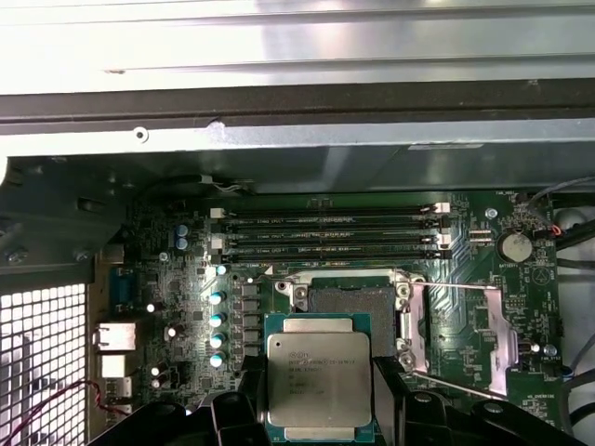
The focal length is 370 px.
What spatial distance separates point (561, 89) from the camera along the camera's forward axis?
0.350 ft

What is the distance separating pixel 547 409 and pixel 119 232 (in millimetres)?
314

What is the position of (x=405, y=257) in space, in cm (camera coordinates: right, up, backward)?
(7.4, -2.0, -25.2)

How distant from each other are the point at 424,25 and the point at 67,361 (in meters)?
0.329

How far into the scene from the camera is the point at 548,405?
0.246 metres

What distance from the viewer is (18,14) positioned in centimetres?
28.2

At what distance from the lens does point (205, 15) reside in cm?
28.0

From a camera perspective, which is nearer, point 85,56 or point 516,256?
point 516,256

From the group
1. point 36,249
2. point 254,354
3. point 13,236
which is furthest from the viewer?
point 254,354

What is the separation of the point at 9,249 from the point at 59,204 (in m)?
0.026

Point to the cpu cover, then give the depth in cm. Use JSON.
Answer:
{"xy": [465, 339], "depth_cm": 25.0}

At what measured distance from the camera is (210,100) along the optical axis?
10.8 centimetres

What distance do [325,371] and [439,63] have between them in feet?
0.797

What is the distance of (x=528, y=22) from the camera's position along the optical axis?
27.6 cm

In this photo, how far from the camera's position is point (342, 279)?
0.253m

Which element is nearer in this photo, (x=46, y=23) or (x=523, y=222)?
(x=523, y=222)

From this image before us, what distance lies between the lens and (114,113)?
109 mm

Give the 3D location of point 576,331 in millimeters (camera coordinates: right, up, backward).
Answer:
(200, -74, -260)
